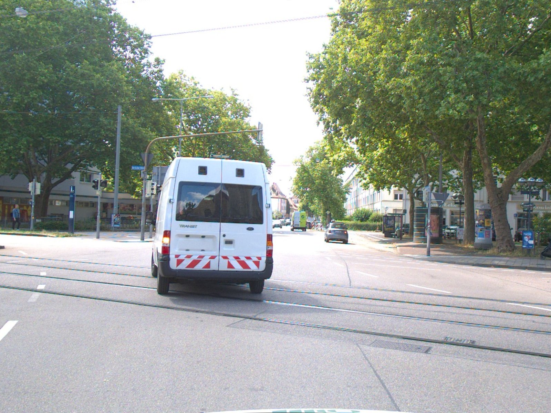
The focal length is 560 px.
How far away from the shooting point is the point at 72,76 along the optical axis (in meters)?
42.7

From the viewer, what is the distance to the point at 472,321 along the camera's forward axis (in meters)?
8.05

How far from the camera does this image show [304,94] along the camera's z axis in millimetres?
31933

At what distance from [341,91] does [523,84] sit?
8.50 metres

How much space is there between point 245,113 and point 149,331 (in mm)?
68911

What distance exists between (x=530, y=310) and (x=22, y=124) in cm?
4233

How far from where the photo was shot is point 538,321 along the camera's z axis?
818 cm

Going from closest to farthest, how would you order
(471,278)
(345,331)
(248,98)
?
(345,331), (471,278), (248,98)

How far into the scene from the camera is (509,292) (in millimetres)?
11658

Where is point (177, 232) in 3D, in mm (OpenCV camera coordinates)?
(-1572, 399, 8998)

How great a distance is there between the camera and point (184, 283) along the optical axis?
364 inches

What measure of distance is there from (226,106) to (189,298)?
66.9m

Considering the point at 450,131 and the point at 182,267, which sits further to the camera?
the point at 450,131

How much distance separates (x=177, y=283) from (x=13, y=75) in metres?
38.2

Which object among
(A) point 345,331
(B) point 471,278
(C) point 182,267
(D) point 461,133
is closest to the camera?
(A) point 345,331

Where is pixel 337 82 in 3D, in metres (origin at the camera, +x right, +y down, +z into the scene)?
(3.07, -5.86, 27.40)

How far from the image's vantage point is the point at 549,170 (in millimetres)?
35513

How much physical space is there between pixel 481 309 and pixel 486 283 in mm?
4830

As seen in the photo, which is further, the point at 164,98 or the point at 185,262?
the point at 164,98

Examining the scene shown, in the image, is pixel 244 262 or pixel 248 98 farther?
pixel 248 98

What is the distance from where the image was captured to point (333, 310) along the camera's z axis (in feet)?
28.2

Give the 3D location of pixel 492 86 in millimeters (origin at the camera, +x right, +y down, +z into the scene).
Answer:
(9736, -5154, 24735)

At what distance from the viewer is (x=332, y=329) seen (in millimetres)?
7264
